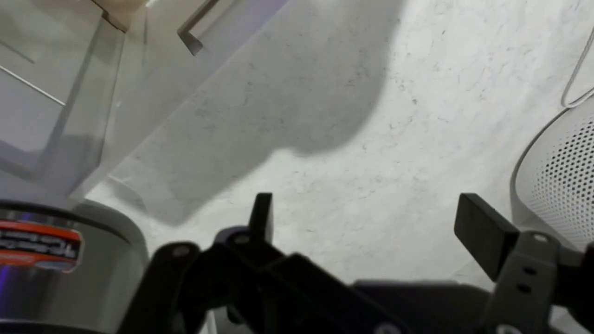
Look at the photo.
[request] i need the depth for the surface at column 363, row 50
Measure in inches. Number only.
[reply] 12.9
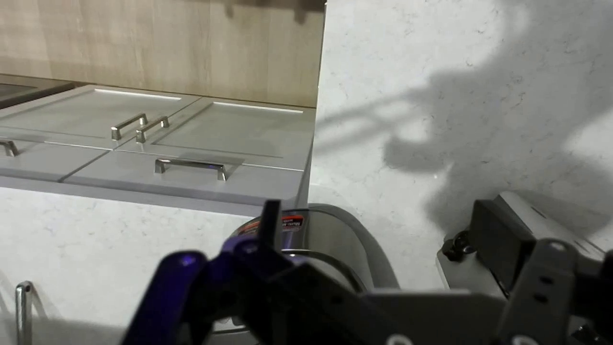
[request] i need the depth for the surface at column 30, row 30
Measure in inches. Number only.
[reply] 53.7
